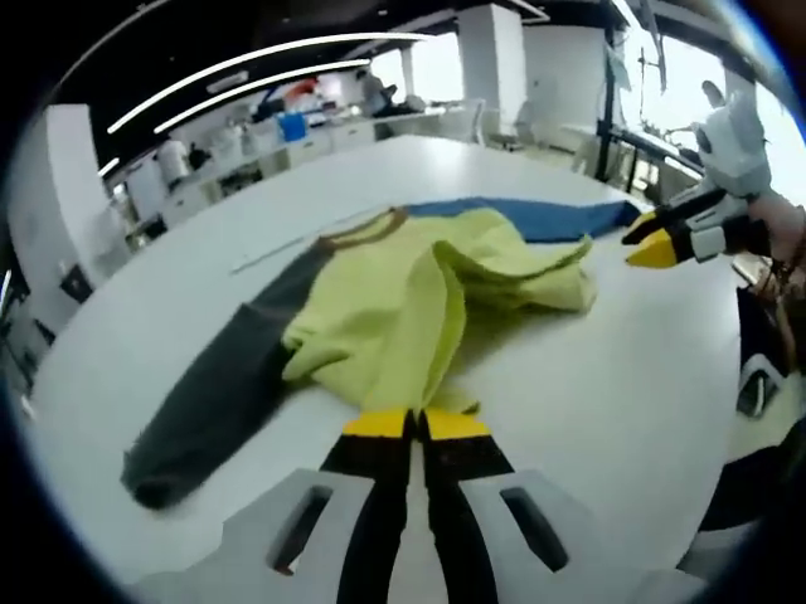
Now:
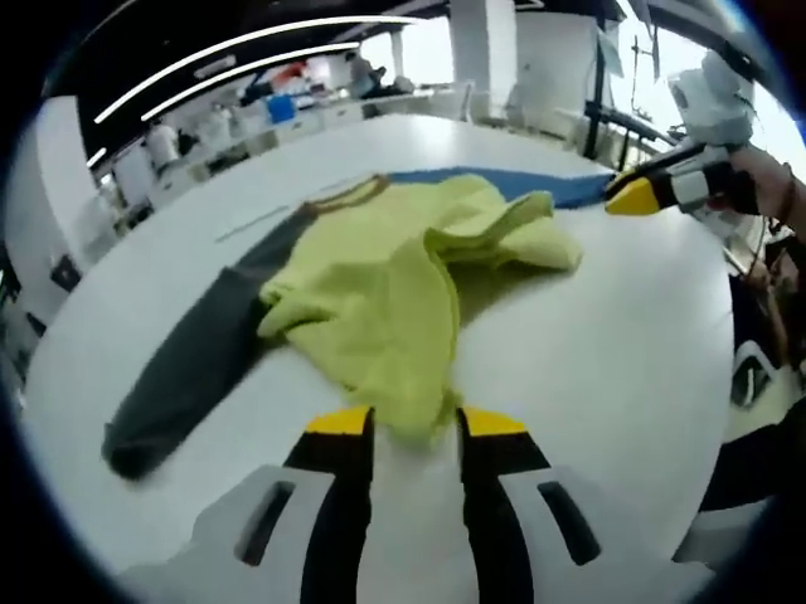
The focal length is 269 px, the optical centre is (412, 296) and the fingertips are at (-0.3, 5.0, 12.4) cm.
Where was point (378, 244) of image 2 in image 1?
[396, 285]
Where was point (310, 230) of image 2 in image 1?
[327, 268]
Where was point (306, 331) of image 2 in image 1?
[331, 371]
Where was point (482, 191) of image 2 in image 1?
[499, 228]
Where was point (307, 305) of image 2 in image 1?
[329, 348]
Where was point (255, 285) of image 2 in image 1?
[274, 326]
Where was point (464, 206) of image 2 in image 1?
[480, 246]
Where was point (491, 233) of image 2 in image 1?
[512, 279]
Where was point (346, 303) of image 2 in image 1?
[367, 345]
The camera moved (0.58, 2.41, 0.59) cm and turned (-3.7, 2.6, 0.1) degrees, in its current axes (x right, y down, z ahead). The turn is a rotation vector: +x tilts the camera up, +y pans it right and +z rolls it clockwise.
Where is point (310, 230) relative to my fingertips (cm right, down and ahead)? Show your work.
Same point in image 1: (327, 268)
Lens distortion: too large to triangulate
Estimated depth ≈ 28.8 cm
Right of the camera ≈ -11.8 cm
Down from the camera ≈ -7.6 cm
From the fingertips = (right, down, depth) − fingertips = (-11.8, -7.6, 28.8) − (-0.3, 5.0, 12.4) = (-11.5, -12.6, 16.4) cm
Would closing now pinch that exact spot? no
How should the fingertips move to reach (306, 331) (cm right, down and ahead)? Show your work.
Same point in image 1: (331, 371)
Lens distortion: too large to triangulate
Estimated depth ≈ 17.9 cm
Right of the camera ≈ -7.5 cm
Down from the camera ≈ 2.5 cm
From the fingertips = (right, down, depth) − fingertips = (-7.5, 2.5, 17.9) − (-0.3, 5.0, 12.4) = (-7.2, -2.5, 5.5) cm
Would closing now pinch that exact spot? no
